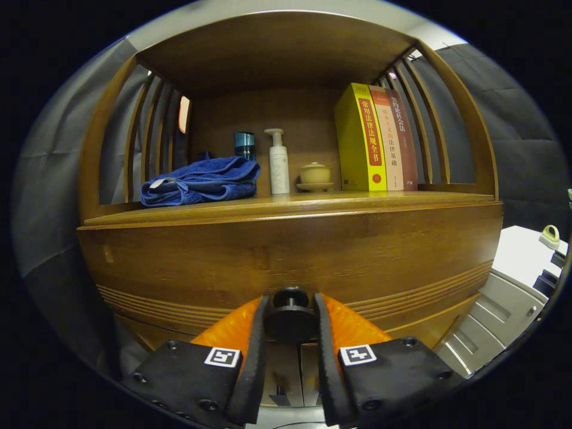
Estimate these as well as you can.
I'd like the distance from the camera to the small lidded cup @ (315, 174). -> ~0.453 metres
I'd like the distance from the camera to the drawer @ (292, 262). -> ~0.150 metres
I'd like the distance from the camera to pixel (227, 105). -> ~0.508 metres
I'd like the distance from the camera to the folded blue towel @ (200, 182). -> ~0.268 metres
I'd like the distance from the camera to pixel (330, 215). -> ~0.146 metres
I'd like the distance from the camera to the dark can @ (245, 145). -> ~0.470 metres
